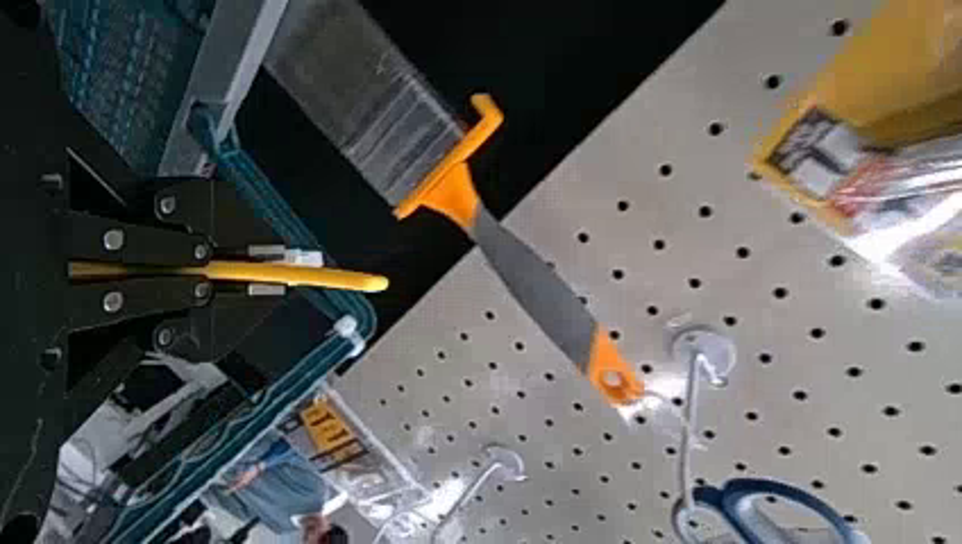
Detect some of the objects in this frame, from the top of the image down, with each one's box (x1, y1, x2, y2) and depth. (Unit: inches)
- orange and gray scraper: [265, 0, 642, 406]; 8.2 in
- white metal hook: [672, 326, 735, 510]; 10.9 in
- white metal hook: [431, 444, 526, 544]; 14.9 in
- blue-handled scissors: [672, 478, 869, 544]; 8.2 in

